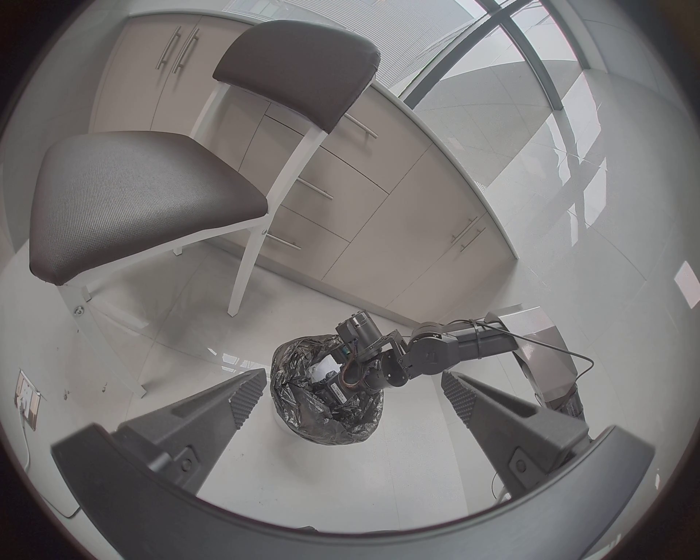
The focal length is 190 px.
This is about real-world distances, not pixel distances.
Measure how far the spot at pixel (x=207, y=214) and the spot at pixel (x=226, y=393) are from each other.
24.9 cm

Measure how far the spot at pixel (x=406, y=205) and the spot at pixel (x=423, y=381) are from each other.
93.2 cm

Measure how far the spot at pixel (x=332, y=210) and the spot at pixel (x=440, y=250) are from each other.
48.6 cm

